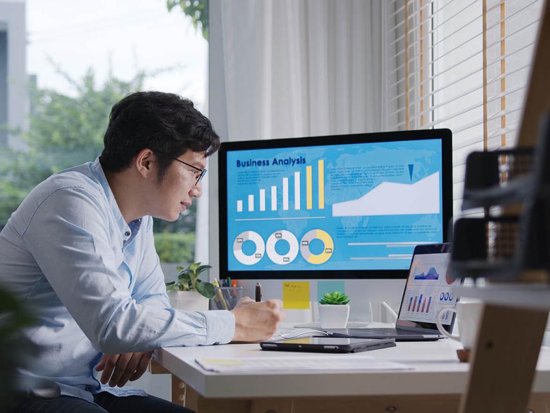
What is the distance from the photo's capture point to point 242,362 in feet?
3.65

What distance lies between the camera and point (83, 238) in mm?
1421

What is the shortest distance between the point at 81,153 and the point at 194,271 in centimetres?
132

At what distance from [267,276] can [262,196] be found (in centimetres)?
23

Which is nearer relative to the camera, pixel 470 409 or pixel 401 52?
pixel 470 409

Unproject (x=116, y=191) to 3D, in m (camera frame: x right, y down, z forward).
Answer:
(-0.39, -0.04, 1.78)

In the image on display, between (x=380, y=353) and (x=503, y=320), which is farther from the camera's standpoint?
(x=380, y=353)

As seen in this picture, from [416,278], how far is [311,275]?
33cm

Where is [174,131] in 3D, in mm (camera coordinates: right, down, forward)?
(-242, -180, 1749)

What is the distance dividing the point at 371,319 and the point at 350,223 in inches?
12.0

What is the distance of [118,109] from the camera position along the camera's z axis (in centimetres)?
180

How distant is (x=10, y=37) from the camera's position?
311 centimetres

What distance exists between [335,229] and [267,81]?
91 centimetres

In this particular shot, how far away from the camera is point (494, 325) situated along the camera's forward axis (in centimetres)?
73

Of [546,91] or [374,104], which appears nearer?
[546,91]

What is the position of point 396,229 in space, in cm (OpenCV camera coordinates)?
(33, 6, 202)

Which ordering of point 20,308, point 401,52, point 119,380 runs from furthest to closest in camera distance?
point 401,52, point 119,380, point 20,308

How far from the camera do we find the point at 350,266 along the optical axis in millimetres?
2054

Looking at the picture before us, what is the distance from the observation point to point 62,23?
3.13 m

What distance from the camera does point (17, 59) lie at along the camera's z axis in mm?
3096

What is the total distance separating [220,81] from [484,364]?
2362 millimetres

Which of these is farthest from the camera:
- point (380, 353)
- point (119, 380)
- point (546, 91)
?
point (119, 380)

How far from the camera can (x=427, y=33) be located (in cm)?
261
